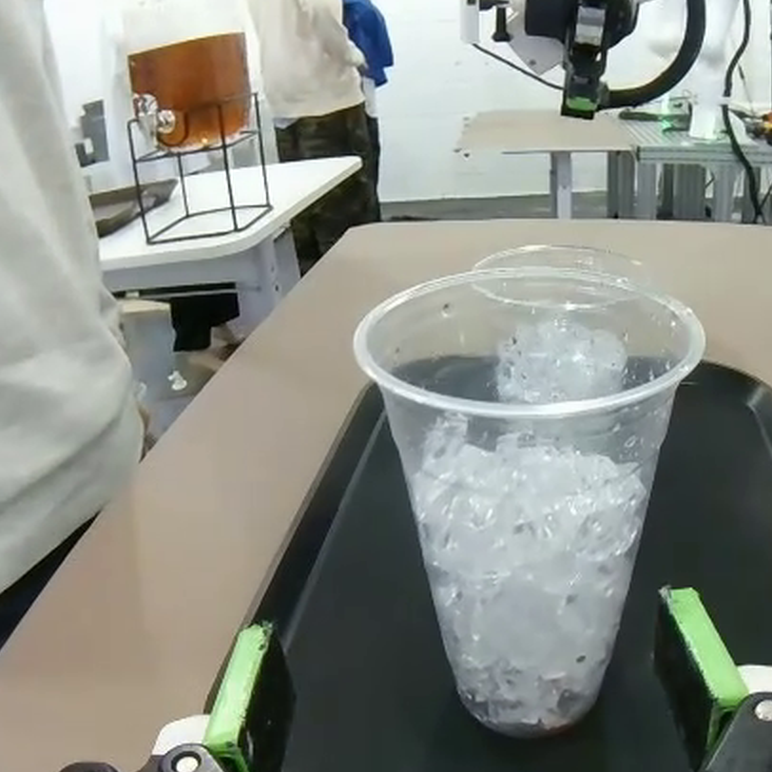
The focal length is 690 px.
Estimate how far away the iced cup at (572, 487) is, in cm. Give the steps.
Real size ≈ 12.1 cm
Opposite edges: (507, 271), (616, 631)
Apparent size = √((616 - 507)² + (631 - 271)²) = 376 px
Distance from the camera = focal length × real size / apparent size = 690 × 12.1 / 376 = 22.2 cm
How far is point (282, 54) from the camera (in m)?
1.905
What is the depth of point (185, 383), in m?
2.419
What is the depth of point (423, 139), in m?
3.912
